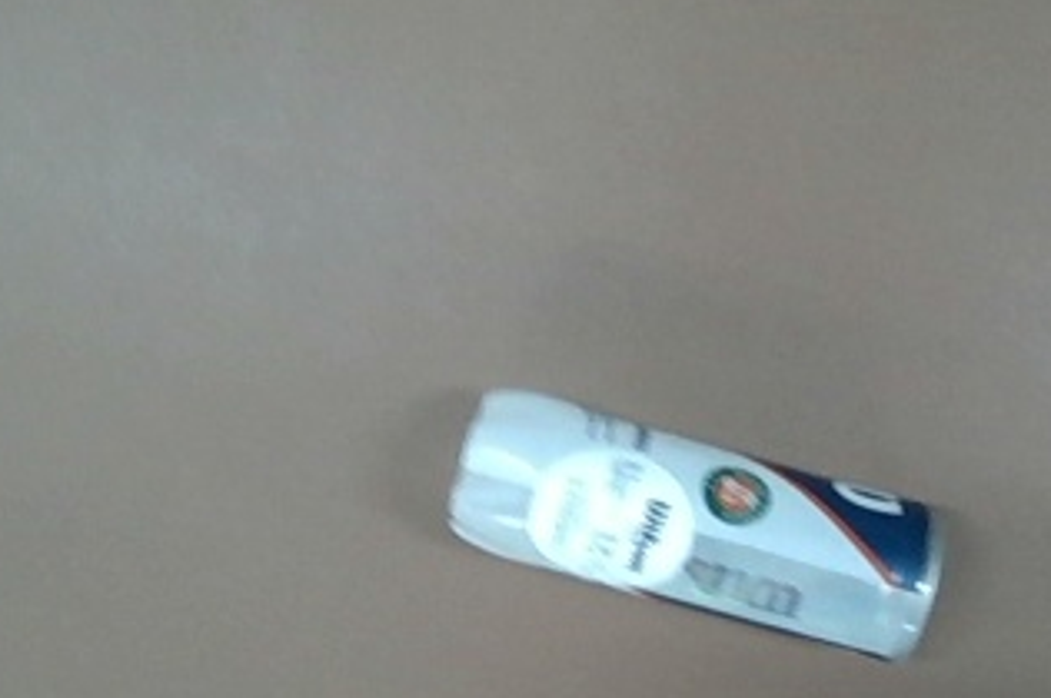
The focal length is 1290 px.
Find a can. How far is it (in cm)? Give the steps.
Position in the image: (600, 496)
Edges: (459, 459), (935, 585)
Apparent size = √((935 - 459)² + (585 - 459)²) = 492 px
Physical size ≈ 21.6 cm
Distance = focal length × physical size / apparent size = 1290 × 21.6 / 492 = 56.6 cm
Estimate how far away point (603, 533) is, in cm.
56.0
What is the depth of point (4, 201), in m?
0.611
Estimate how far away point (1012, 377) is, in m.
0.628
